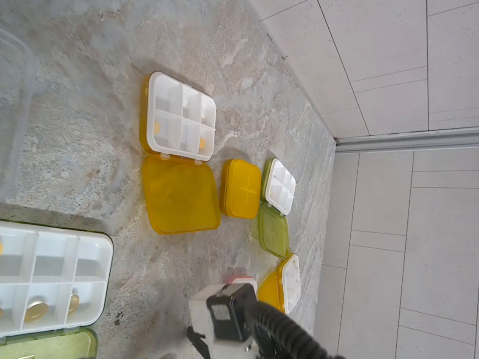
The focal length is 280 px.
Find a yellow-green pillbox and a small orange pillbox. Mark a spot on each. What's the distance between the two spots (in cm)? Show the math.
Yellow-green pillbox: at (32, 282), depth ≈ 18.9 cm
Small orange pillbox: at (241, 189), depth ≈ 36.2 cm
Difference in the image plane ≈ 17.1 cm
Depth difference = 36.2 - 18.9 = 17.3 cm
Distance = √(difference in the image plane² + depth difference²) = √(17.1² + 17.3²) = 24.3 cm
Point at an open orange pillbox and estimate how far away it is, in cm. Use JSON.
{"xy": [182, 115], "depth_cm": 26.9}
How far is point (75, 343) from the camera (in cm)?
21.6
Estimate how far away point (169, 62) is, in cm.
27.5
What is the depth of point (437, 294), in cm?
61.2
